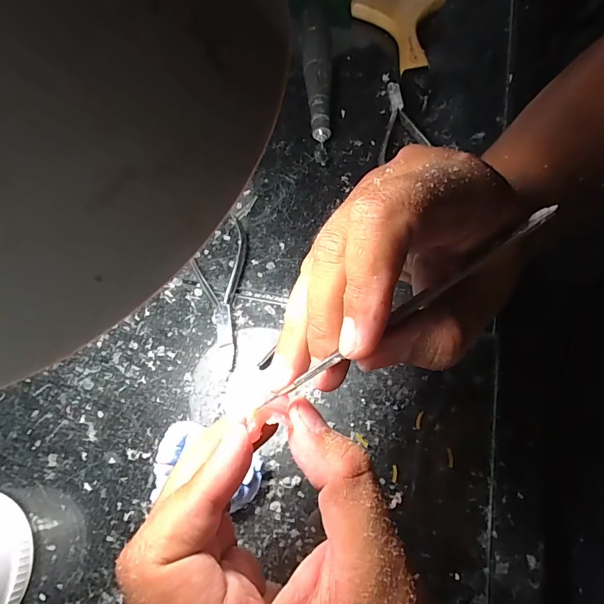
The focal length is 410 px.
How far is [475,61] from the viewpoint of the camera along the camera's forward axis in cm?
39.5

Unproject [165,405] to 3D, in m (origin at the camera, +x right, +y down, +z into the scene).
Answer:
(-0.095, 0.073, 0.288)

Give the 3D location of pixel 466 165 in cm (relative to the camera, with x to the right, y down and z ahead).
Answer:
(6.2, -5.1, 15.0)

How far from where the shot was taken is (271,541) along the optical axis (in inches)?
9.92

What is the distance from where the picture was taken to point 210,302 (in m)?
0.315

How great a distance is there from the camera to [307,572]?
14.1 centimetres

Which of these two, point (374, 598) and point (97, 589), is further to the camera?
point (97, 589)

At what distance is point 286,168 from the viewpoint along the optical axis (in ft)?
1.186

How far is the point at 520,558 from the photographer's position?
239 mm

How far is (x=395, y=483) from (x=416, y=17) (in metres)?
0.441

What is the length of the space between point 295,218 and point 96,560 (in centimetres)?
27.4

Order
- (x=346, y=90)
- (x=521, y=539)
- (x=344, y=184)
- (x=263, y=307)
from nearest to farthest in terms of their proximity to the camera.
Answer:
(x=521, y=539), (x=263, y=307), (x=344, y=184), (x=346, y=90)

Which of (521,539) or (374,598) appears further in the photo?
(521,539)

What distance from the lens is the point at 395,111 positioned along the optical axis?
1.196 ft

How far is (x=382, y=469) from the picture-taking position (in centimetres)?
26.3

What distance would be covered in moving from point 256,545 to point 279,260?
0.200 meters

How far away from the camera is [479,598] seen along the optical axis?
0.233 metres

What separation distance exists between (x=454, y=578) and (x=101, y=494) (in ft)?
0.746

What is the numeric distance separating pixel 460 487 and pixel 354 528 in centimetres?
15.2

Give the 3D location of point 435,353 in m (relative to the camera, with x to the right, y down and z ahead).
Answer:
(0.051, 0.020, 0.152)

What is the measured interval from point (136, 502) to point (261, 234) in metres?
0.213

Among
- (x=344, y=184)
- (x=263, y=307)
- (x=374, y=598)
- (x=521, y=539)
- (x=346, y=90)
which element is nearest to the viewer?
(x=374, y=598)

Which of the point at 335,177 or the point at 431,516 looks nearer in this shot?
the point at 431,516
